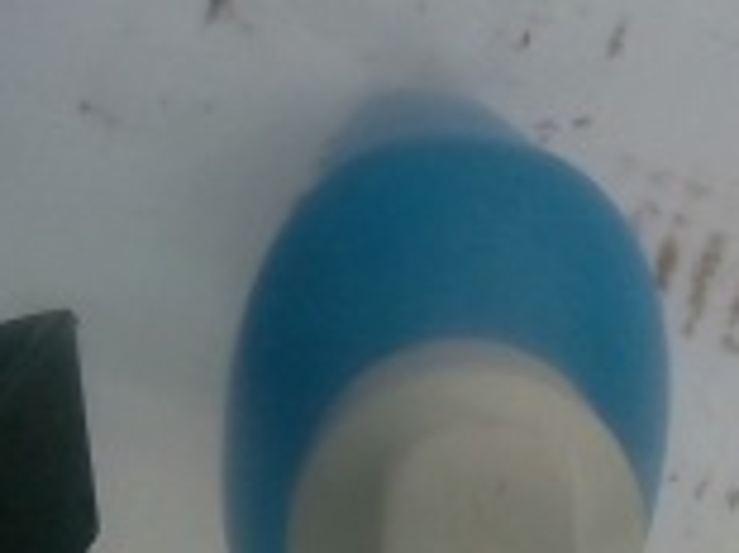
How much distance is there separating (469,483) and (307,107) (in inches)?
7.76

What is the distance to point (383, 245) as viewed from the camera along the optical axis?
0.111 metres

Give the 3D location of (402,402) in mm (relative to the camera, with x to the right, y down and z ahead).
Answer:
(3, 11, 93)

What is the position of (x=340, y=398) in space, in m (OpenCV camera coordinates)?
(-0.003, 0.011, 0.098)

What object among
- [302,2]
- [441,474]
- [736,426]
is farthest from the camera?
[736,426]

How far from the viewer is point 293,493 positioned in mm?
97

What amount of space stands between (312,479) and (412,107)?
0.624 ft

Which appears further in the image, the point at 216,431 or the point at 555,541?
the point at 216,431

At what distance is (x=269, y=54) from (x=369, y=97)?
2.8 cm

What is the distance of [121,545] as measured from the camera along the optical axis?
0.296 m

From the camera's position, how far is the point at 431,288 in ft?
0.344

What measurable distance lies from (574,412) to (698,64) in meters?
0.203

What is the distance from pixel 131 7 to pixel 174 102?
26mm

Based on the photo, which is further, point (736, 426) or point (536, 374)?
point (736, 426)

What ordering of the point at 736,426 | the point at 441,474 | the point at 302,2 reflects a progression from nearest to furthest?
the point at 441,474 < the point at 302,2 < the point at 736,426

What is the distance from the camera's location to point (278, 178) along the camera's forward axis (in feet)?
0.907

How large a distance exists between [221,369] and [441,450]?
204 millimetres

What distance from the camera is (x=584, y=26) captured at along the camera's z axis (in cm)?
26.9

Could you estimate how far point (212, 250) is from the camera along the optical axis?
0.280 meters

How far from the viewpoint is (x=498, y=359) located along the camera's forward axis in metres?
0.096

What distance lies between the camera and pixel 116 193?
0.910 feet

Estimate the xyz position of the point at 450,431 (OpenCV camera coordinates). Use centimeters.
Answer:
(0.7, 1.3, 8.9)
